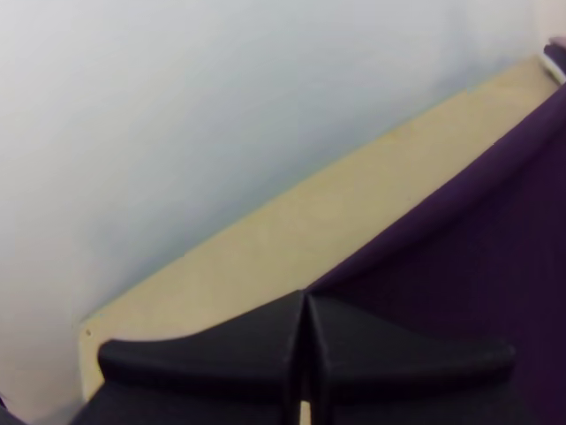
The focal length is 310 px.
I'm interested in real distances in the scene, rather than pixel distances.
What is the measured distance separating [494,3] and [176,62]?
766mm

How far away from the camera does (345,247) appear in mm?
335

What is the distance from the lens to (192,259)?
40.7 centimetres

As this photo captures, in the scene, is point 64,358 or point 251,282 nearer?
point 251,282

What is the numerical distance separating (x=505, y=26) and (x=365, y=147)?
0.639 meters

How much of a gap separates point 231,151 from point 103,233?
21.1 centimetres

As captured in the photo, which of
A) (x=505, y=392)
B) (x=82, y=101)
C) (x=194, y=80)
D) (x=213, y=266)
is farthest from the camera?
(x=213, y=266)

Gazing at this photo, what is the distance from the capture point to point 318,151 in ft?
1.542

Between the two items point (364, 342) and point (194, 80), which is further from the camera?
point (194, 80)

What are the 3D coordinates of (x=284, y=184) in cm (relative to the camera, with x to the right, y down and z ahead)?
(0.3, -4.3, 46.7)

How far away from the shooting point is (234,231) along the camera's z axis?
0.416 meters

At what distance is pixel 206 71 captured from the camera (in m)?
0.334

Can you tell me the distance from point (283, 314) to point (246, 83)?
0.353m

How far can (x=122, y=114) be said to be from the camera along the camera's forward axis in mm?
309

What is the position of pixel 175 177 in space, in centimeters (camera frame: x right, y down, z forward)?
(-14.2, -4.6, 38.2)

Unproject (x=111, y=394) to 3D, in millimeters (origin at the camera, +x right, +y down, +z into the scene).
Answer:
(-29, 29, 38)

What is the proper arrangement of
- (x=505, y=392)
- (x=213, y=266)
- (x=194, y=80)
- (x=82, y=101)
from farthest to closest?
1. (x=213, y=266)
2. (x=194, y=80)
3. (x=82, y=101)
4. (x=505, y=392)

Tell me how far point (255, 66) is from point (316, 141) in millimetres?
154

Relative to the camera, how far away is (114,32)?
256 millimetres

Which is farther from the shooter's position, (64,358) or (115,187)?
(64,358)

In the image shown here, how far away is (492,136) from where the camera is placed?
0.382 meters

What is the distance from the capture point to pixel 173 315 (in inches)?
13.56
